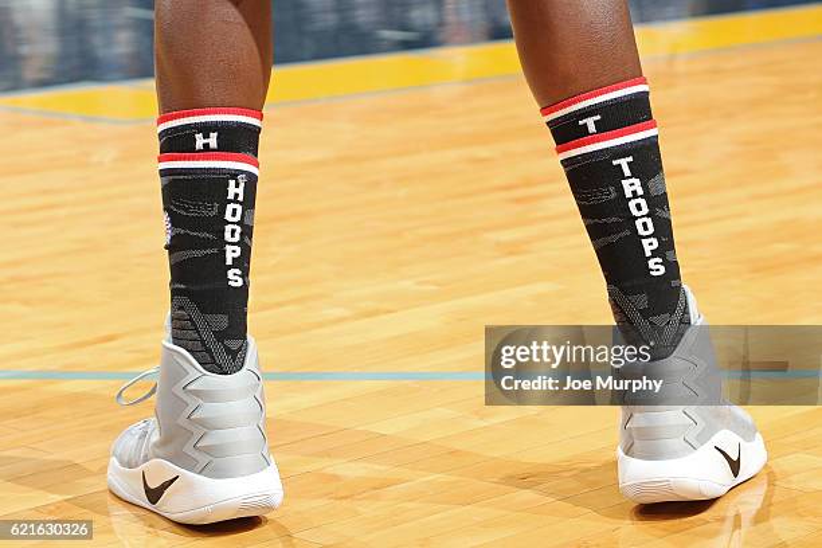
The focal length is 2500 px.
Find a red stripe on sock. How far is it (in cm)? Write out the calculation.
Position in the image: (591, 96)
Opposite edges: (540, 112), (645, 78)
Span in the image = √((645 − 540)² + (112 − 78)²) = 110 px
Physical span ≈ 10.7 cm
Distance = focal length × physical span ÷ span in the image = 2500 × 10.7 ÷ 110 = 243.2 cm
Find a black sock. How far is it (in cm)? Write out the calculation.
Position in the image: (625, 207)
Opposite edges: (592, 92), (665, 355)
Span in the image = √((665 − 592)² + (355 − 92)²) = 273 px
Physical span ≈ 26.2 cm
Distance = focal length × physical span ÷ span in the image = 2500 × 26.2 ÷ 273 = 239.9 cm
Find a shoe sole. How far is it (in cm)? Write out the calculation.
Position in the image: (196, 492)
Opposite edges: (108, 482), (281, 500)
Span in the image = √((281 − 108)² + (500 − 482)²) = 174 px
Physical span ≈ 16.5 cm
Distance = focal length × physical span ÷ span in the image = 2500 × 16.5 ÷ 174 = 237.1 cm
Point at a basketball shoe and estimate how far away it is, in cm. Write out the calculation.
Position in the image: (684, 427)
Opposite edges: (681, 500), (689, 290)
Span in the image = √((689 − 681)² + (500 − 290)²) = 210 px
Physical span ≈ 20.1 cm
Distance = focal length × physical span ÷ span in the image = 2500 × 20.1 ÷ 210 = 239.3 cm
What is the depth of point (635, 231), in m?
2.389
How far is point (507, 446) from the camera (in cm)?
261.1
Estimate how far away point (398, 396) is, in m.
2.803
